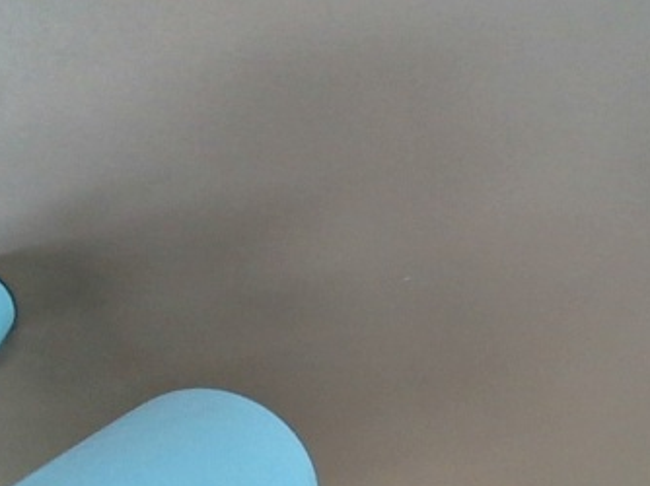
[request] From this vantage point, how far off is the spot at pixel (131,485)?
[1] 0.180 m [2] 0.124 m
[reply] 2
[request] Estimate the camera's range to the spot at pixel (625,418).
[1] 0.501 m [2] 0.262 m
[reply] 1
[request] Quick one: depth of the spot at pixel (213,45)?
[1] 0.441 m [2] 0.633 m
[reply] 1
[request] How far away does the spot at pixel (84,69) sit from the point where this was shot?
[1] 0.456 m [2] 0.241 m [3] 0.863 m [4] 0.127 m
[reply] 1
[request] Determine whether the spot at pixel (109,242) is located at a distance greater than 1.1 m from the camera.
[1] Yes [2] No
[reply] 2
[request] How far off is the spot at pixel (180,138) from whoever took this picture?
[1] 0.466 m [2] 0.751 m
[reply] 1
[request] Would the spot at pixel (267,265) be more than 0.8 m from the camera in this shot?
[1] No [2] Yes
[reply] 1
